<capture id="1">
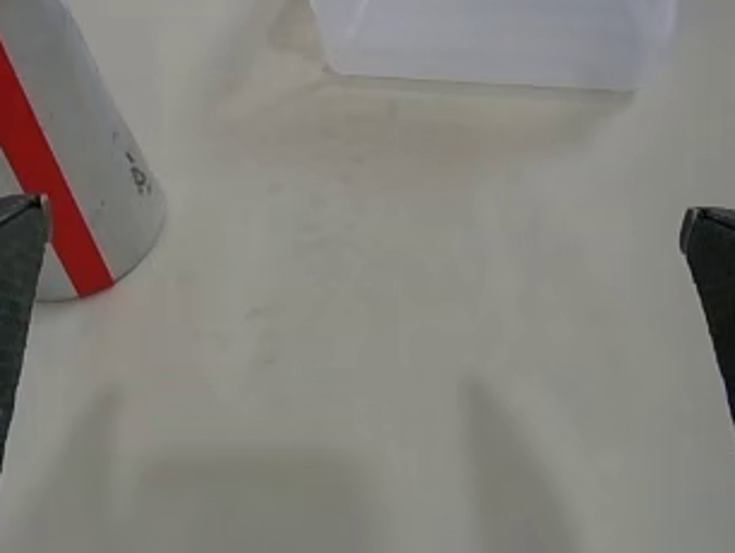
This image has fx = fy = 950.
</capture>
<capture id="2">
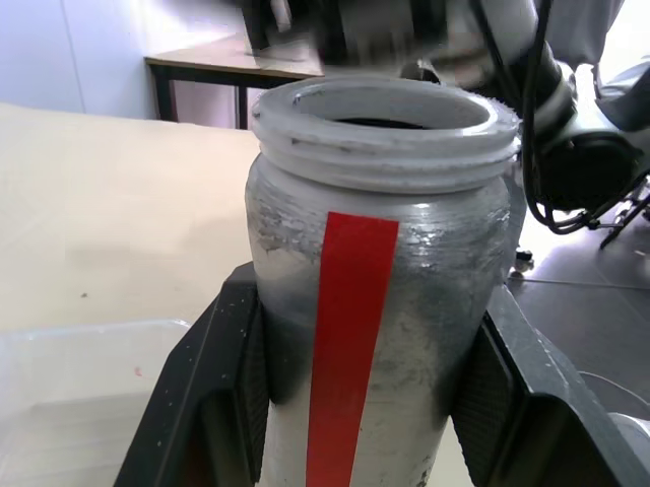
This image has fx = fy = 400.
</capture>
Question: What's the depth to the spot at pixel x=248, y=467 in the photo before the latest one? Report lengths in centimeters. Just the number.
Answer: 19.8

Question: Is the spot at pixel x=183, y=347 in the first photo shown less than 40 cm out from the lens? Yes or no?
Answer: yes

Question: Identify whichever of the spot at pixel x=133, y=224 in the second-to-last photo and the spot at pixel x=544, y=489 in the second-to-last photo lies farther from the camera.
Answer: spot at pixel x=133, y=224 in the second-to-last photo

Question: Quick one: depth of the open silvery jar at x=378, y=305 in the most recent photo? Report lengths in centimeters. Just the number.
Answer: 5.8

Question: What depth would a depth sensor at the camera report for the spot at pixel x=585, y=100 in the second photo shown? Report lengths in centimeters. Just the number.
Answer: 31.1

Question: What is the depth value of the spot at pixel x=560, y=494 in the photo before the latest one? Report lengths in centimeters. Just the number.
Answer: 18.2

